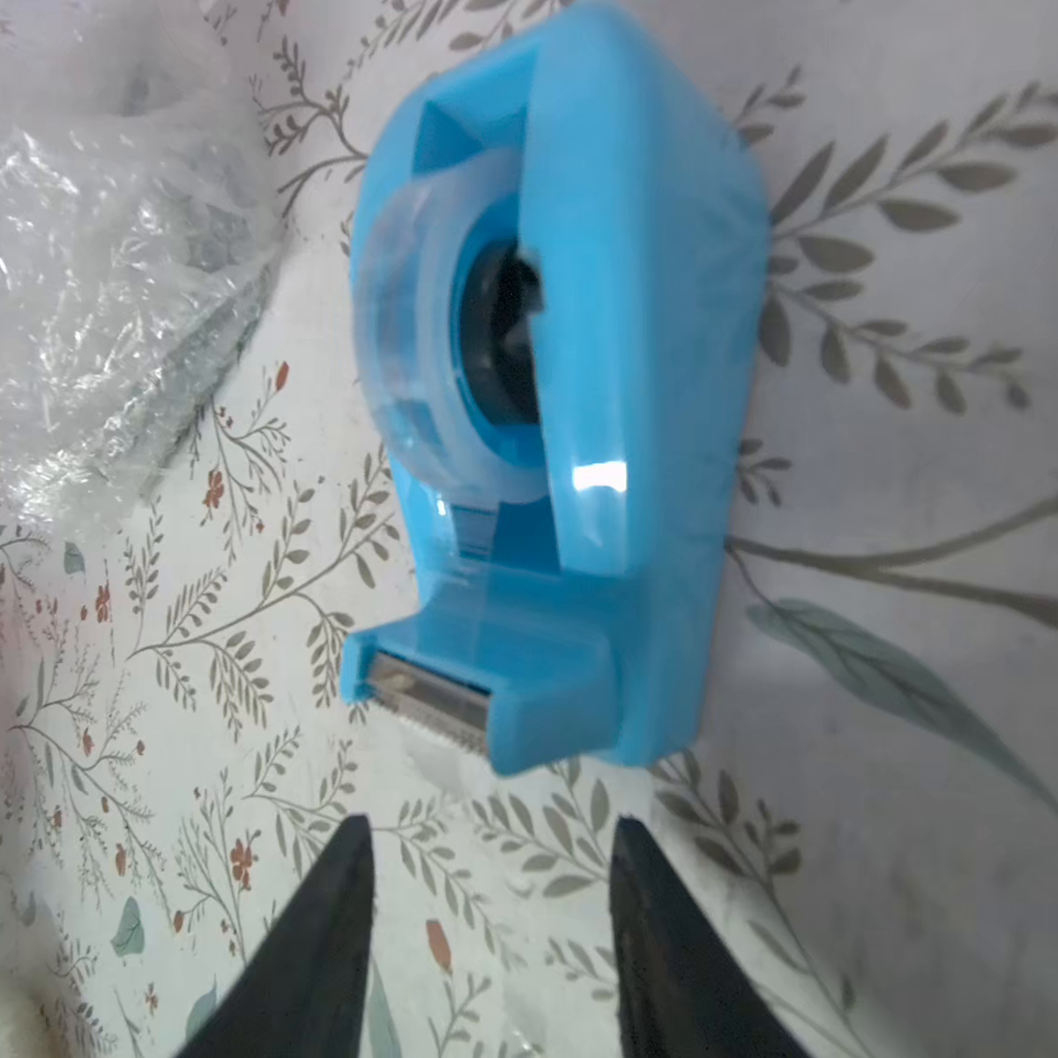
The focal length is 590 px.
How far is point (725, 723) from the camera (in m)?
0.098
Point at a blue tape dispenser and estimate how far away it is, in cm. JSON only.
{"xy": [548, 412], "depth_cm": 7.9}
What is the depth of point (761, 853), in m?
0.093
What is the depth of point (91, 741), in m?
0.269
